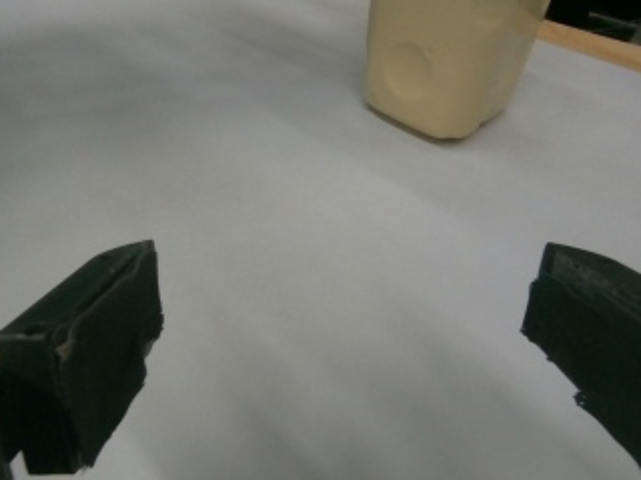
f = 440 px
Quick sanity check: the spot at pixel <87, 153> more than 19 cm out from the camera? (Y/N) Y
How much more depth does the spot at pixel <319, 191> have than the spot at pixel <501, 419> (centimeters)? 8.0
Distance of the cup seen at <447, 61> from the lens (centimeters)? 23.4
Please give distance of the spot at pixel <319, 191> from the cup seen at <447, 61>. In centimeters, please. 9.7
I want to know how far the spot at pixel <119, 227> is from the camera. In centimeters, please. 22.6
